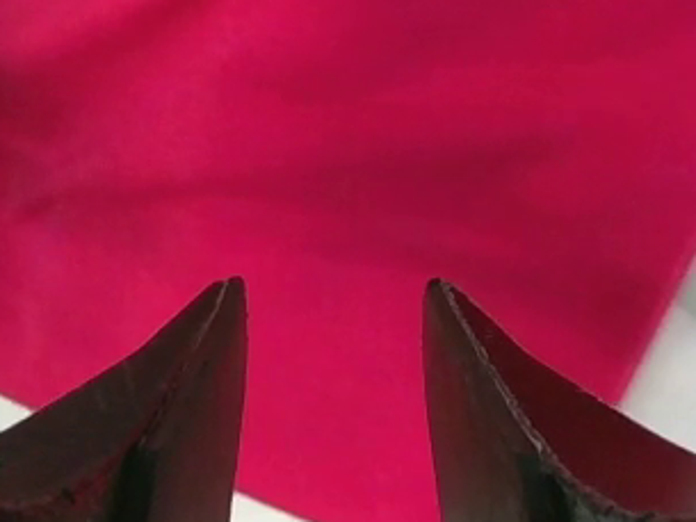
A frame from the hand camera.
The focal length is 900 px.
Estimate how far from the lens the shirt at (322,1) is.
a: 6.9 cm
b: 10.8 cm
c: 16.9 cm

c

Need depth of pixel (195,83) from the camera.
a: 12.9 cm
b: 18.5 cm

b

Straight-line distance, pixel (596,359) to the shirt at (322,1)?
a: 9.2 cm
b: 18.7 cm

a

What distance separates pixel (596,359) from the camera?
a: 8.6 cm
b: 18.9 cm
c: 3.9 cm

b

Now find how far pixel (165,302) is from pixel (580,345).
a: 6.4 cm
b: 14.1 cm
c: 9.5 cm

c

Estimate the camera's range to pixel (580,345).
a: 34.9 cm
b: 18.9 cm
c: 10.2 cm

b

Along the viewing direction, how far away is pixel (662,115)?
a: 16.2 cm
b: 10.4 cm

a

